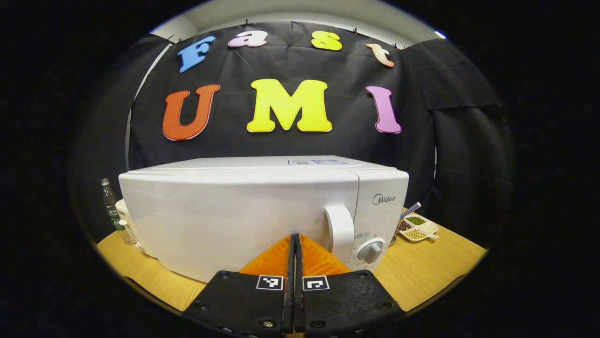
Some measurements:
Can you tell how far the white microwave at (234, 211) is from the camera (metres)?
Approximately 0.124 m.

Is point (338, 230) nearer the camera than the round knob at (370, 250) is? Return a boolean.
True

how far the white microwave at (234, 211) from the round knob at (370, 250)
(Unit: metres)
They're about 0.160 m apart.

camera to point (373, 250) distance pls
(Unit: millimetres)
136 mm from the camera.

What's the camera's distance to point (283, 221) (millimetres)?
Somewhere near 131 mm.

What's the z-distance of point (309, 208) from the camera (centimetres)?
Close to 13.2 cm.

